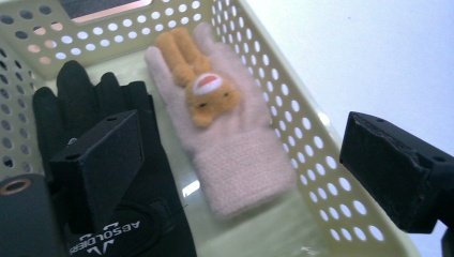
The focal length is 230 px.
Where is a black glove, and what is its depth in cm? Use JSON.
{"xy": [147, 231], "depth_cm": 15.7}
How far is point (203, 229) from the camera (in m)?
0.188
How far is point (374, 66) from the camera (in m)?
0.272
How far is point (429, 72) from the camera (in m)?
0.273
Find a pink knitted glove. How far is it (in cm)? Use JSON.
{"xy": [246, 174], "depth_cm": 16.9}
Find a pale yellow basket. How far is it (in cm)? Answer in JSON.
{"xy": [326, 221], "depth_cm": 17.6}
